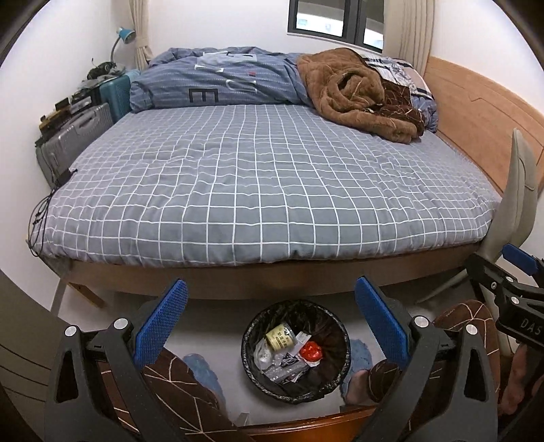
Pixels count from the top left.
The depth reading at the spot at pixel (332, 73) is 33 in.
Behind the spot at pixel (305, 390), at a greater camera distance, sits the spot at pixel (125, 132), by 12 in.
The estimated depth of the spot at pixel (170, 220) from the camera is 14 in.
